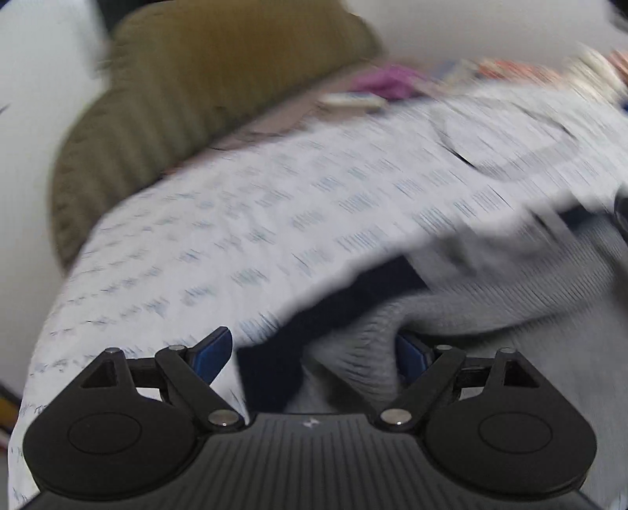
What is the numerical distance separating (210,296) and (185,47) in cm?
87.8

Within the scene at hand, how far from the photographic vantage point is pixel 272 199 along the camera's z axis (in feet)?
1.30

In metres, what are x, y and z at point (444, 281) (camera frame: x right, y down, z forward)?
(0.108, 0.017, 0.220)

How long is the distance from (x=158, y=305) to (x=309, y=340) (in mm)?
194

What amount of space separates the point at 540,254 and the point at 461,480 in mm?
249

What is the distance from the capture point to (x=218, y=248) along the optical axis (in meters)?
0.35

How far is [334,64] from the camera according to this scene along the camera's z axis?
4.236 feet

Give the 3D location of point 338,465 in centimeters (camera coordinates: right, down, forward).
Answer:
(0.5, 4.0, 4.6)

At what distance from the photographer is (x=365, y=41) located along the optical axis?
1.45m

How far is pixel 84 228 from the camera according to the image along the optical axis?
628 millimetres

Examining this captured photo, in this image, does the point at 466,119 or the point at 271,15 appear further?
the point at 271,15

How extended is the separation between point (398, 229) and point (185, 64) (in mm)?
883

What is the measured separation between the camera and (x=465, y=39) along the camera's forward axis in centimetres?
126.2

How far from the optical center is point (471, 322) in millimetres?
155

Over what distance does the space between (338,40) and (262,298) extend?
1.58 meters

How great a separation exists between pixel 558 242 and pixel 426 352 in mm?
221

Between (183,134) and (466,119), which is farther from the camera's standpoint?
(183,134)

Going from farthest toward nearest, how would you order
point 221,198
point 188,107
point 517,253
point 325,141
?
point 188,107 → point 325,141 → point 221,198 → point 517,253

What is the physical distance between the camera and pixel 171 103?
0.74m

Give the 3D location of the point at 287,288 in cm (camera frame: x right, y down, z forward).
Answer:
(-2.3, 2.7, 27.5)

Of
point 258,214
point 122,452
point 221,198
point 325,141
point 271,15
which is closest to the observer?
point 122,452

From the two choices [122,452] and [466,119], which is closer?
[122,452]

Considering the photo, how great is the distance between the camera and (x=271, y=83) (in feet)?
3.35
